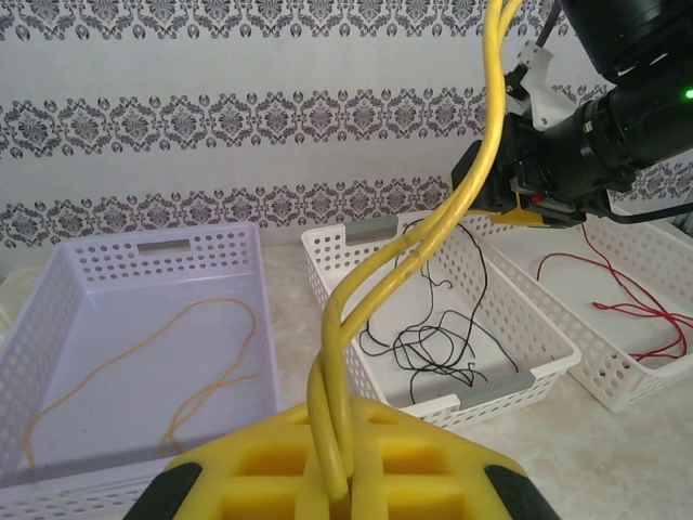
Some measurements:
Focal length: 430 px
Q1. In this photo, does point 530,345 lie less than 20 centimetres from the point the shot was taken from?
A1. no

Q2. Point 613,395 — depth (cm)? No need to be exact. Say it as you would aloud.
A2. forty-four centimetres

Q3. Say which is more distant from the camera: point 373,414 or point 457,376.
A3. point 457,376

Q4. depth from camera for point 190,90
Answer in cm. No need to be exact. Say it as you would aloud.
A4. fifty-three centimetres

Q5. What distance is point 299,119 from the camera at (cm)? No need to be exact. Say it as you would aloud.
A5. fifty-seven centimetres

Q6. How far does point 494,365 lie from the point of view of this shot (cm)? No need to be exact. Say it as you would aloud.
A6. fifty centimetres

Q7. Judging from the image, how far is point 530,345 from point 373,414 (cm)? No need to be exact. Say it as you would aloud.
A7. forty-six centimetres

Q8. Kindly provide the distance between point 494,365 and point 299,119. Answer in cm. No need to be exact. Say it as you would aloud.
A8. forty centimetres

